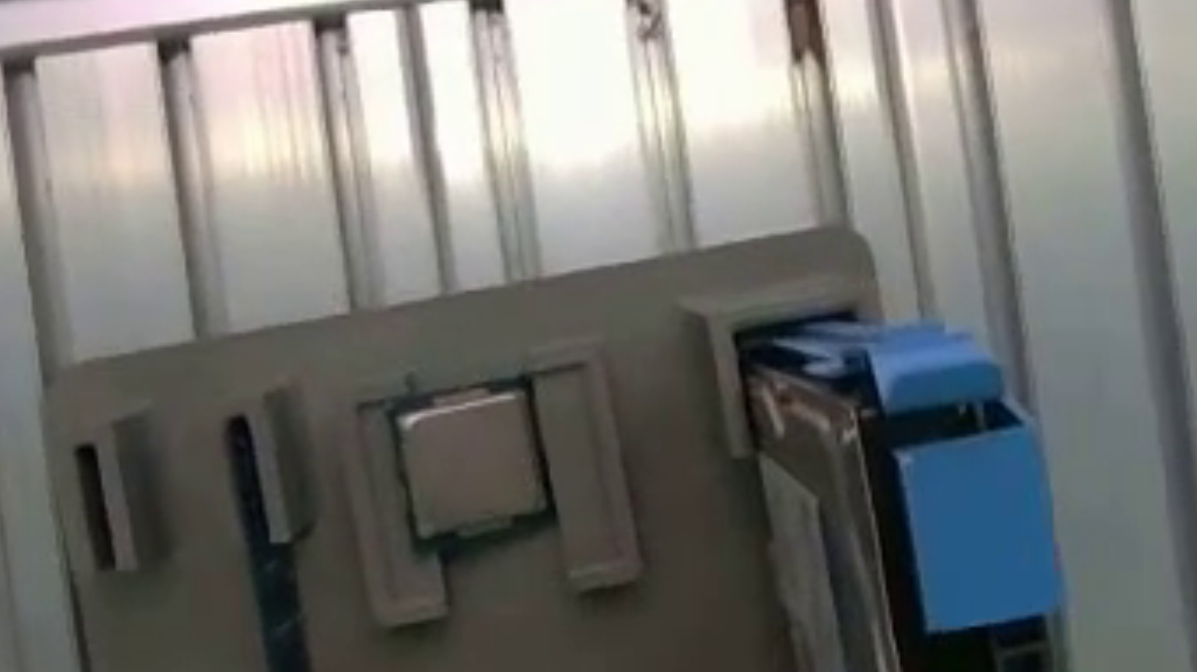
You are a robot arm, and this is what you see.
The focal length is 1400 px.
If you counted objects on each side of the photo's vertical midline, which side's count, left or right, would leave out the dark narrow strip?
Right.
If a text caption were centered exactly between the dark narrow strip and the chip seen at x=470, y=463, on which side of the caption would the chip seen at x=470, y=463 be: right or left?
Right.
